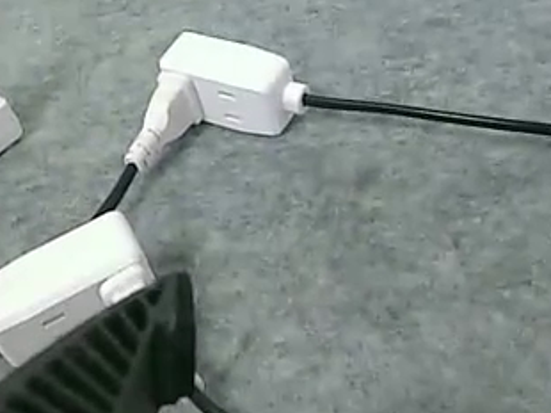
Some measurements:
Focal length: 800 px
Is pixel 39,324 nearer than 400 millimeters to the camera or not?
yes
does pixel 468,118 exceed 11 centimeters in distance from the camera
yes
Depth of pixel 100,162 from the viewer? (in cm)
29.3 centimeters
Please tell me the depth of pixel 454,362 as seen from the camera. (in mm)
212 millimeters
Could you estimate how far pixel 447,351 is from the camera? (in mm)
214 millimeters
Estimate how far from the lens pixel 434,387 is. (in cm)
20.8 centimeters
